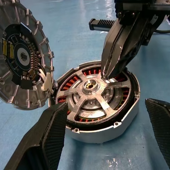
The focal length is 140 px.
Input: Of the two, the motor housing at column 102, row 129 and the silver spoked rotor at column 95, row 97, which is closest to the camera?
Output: the motor housing
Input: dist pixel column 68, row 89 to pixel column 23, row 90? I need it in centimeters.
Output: approx. 4.9 centimeters
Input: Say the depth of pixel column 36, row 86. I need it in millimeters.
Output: approx. 123 millimeters
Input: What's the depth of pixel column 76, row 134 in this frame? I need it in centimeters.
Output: approx. 11.4 centimeters
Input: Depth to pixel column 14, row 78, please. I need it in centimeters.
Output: approx. 10.2 centimeters
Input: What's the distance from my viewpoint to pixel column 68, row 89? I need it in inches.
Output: approx. 5.7 inches
